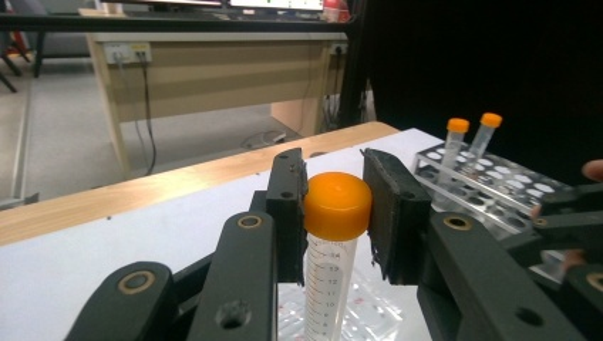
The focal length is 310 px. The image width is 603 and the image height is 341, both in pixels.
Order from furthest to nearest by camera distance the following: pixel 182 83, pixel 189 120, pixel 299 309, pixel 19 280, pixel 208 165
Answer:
pixel 189 120
pixel 182 83
pixel 208 165
pixel 19 280
pixel 299 309

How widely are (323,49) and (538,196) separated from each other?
1.593 metres

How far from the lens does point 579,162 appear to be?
0.907 m

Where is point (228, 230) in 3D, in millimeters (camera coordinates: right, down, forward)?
(-16, 14, 70)

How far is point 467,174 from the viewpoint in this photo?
1.207 feet

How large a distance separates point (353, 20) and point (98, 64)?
1134mm

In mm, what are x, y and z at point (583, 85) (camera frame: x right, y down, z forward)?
(797, -235, 859)

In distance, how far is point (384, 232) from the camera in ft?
0.280

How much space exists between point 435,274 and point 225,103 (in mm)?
1629

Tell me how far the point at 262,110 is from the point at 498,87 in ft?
6.135

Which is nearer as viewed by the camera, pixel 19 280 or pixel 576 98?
pixel 19 280

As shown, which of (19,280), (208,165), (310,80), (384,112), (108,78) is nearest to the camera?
(19,280)

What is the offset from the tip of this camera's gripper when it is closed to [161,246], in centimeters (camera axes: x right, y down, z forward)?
(-15.7, 7.4, 21.1)

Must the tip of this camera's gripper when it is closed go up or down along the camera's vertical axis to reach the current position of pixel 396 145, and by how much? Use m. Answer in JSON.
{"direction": "up", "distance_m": 0.053}

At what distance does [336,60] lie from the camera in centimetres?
182.4

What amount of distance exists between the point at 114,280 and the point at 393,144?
58.9cm

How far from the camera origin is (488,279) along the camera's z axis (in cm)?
5.5

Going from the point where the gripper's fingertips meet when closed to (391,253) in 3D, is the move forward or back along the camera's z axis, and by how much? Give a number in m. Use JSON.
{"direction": "back", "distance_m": 0.030}

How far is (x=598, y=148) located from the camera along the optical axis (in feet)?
2.839

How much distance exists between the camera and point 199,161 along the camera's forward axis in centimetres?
178.9

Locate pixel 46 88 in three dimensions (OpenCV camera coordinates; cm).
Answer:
(-226.0, -72.1, 272.1)

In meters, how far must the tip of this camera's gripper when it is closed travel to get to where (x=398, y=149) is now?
0.502

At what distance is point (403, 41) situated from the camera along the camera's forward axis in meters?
1.338

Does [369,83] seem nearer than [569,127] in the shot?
No

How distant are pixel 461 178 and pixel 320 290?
12.20 inches

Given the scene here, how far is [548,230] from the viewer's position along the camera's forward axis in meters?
0.171

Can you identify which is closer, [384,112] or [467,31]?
[467,31]
